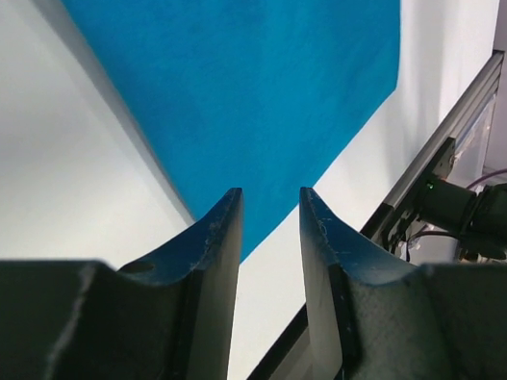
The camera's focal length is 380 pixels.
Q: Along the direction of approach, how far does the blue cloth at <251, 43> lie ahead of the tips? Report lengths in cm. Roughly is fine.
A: about 9 centimeters
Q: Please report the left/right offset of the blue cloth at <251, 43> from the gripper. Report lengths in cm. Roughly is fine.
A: left 1 centimeter
